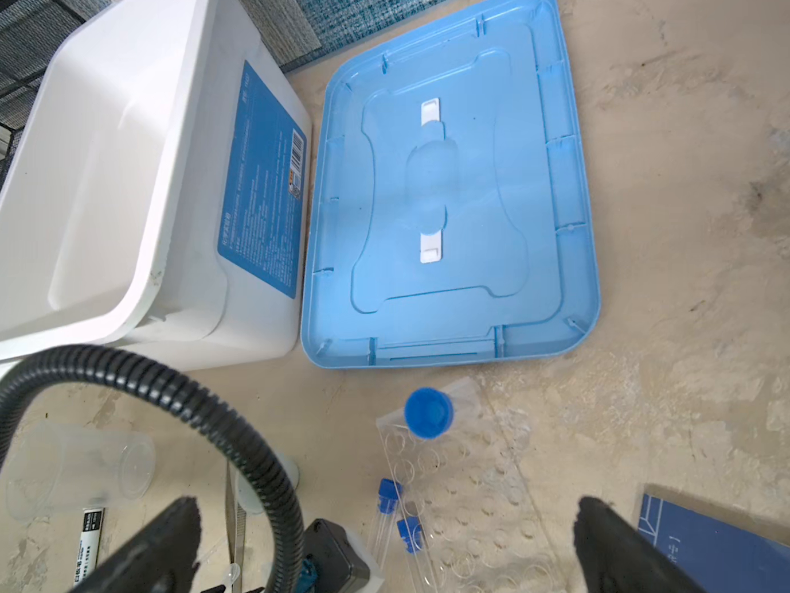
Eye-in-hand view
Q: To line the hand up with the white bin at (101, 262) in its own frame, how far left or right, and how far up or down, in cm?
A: 29.1 cm left / 5.7 cm down
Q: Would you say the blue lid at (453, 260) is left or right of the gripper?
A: right
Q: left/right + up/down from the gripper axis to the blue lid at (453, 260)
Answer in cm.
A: 5.8 cm right / 2.8 cm down
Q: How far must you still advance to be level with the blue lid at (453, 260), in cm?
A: 24.3 cm
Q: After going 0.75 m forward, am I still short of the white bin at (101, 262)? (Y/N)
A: N
